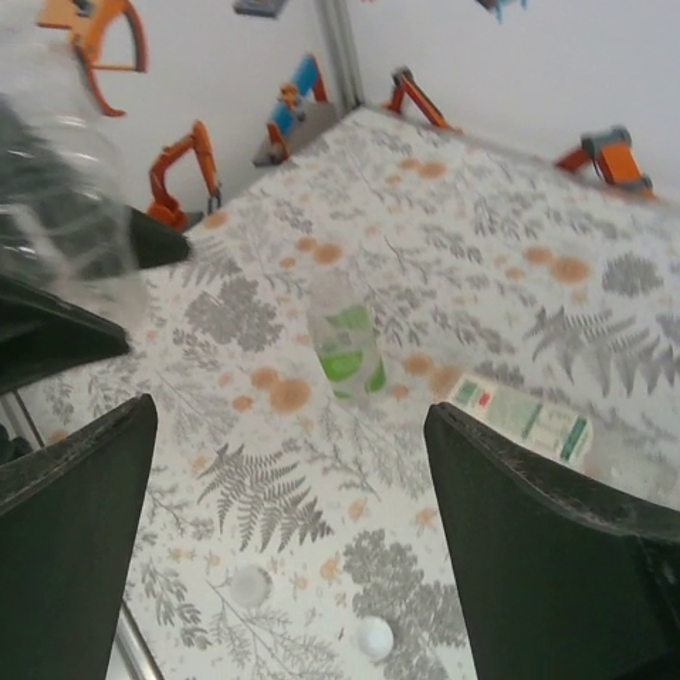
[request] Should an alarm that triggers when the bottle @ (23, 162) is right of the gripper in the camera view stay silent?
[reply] yes
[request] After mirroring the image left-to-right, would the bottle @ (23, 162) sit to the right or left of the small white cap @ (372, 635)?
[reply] right
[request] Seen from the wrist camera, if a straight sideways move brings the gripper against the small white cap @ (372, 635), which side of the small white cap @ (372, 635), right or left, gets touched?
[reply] left
